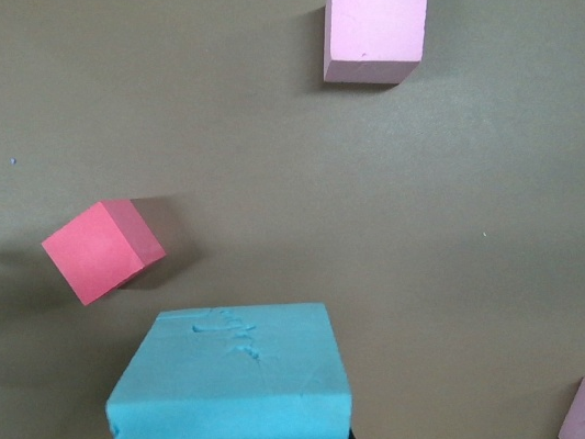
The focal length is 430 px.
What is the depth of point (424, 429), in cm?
39.0
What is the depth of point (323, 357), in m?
0.12
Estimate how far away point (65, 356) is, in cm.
40.3
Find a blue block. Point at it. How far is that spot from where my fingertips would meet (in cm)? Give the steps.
Where the fingertips would meet: pixel (244, 416), depth ≈ 16.4 cm
Blue block: pixel (229, 403), depth ≈ 10.3 cm
Forward = object depth − fingertip depth = 10.3 − 16.4 = -6.1 cm
Right of the fingertips ≈ 0.0 cm
Down from the fingertips ≈ -2.5 cm
Straight-line distance = √(forward² + right² + down²) = √((-6.1)² + 0.0² + (-2.5)²) = 6.6 cm
